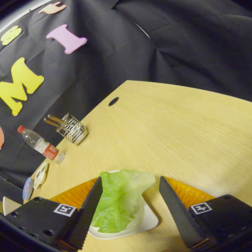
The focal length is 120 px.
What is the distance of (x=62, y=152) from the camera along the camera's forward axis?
0.449 metres

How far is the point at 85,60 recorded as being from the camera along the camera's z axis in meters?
0.639

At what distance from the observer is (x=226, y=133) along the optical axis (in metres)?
0.136

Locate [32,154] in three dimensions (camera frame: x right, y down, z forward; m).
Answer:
(-0.724, 0.253, 0.715)

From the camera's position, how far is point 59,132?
397mm

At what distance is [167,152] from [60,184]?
354 millimetres

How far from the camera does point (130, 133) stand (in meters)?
0.280

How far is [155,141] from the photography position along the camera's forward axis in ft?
0.718

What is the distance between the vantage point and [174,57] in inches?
24.43

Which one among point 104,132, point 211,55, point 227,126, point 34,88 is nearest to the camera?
point 227,126

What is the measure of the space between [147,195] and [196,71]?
2.530 ft

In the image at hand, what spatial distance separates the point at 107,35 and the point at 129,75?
374 mm

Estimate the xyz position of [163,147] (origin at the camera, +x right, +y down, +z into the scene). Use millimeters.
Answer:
(63, 41, 197)

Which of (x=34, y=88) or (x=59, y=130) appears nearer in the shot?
(x=59, y=130)

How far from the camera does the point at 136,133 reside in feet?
0.874

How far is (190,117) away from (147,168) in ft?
0.420

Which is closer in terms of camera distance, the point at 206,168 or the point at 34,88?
the point at 206,168

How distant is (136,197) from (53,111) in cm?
77.0

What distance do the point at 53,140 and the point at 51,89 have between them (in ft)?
1.299

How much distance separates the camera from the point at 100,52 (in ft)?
2.097

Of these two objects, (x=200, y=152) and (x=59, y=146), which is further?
(x=59, y=146)

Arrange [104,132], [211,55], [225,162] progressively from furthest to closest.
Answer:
[211,55], [104,132], [225,162]

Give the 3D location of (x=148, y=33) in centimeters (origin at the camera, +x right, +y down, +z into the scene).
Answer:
(14.0, -71.6, 58.8)
